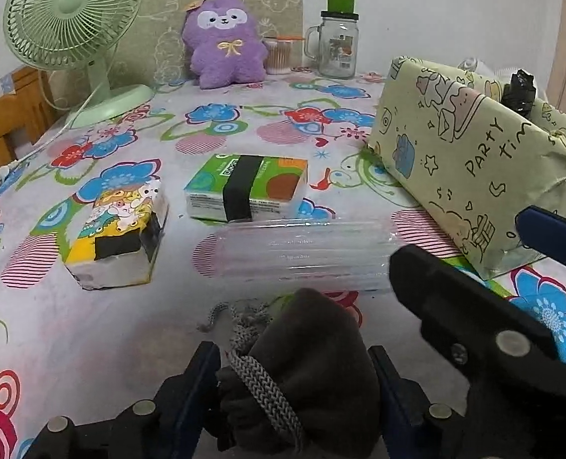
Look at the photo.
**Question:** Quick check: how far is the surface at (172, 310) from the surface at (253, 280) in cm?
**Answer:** 4.6

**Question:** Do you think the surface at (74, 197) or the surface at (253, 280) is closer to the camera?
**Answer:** surface at (253, 280)

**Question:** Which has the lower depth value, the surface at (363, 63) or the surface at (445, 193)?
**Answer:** surface at (445, 193)

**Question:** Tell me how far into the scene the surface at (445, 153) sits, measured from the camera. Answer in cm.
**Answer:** 17.2

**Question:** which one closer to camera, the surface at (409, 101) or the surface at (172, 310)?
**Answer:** surface at (172, 310)

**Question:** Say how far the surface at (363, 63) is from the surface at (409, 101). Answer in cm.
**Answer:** 59.8

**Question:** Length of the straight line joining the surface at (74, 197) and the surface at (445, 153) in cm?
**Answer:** 29.6

